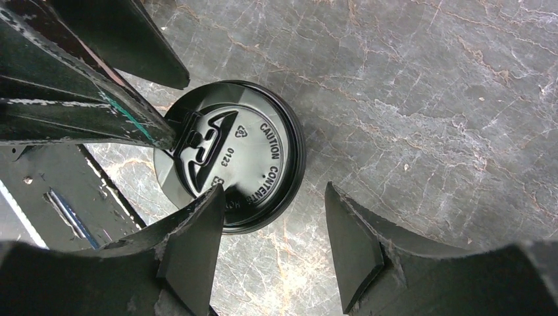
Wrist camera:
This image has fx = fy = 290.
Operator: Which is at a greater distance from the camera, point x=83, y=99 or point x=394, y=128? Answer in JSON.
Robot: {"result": "point x=394, y=128"}
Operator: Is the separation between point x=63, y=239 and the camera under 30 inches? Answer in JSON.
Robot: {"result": true}
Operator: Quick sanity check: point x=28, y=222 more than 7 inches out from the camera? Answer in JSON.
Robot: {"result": true}
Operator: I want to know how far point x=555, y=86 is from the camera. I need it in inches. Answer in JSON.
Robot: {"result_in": 8.0}
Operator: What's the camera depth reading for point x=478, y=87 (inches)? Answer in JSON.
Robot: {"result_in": 8.5}
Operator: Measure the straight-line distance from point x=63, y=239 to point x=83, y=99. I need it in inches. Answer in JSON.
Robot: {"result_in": 11.3}
